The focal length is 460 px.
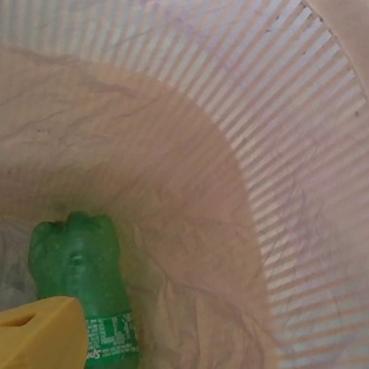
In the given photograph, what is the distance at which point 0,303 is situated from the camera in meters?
0.349

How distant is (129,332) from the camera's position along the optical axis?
1.051 feet

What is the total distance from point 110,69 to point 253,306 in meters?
0.133

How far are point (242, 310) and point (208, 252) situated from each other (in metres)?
0.044

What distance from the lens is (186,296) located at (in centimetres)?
28.7

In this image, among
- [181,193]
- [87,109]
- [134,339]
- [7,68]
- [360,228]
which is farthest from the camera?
[134,339]

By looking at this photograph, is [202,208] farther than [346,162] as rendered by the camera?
Yes

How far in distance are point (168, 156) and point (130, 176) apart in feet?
0.127

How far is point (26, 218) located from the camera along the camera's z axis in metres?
0.366

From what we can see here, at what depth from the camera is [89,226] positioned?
1.135ft

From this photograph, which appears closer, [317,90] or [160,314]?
[317,90]

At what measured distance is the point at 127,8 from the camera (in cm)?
18.8

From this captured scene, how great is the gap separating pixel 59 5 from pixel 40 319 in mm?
143

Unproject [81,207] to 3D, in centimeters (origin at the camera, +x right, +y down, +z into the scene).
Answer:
(-7.3, 1.6, 34.7)

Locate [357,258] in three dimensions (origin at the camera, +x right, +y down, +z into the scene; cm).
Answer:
(6.5, 2.8, 16.9)

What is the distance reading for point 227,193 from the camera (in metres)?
0.250

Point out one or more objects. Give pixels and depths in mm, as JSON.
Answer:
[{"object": "ribbed beige pink-lined bin", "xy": [366, 101], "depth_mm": 166}]

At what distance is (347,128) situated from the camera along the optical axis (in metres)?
0.175
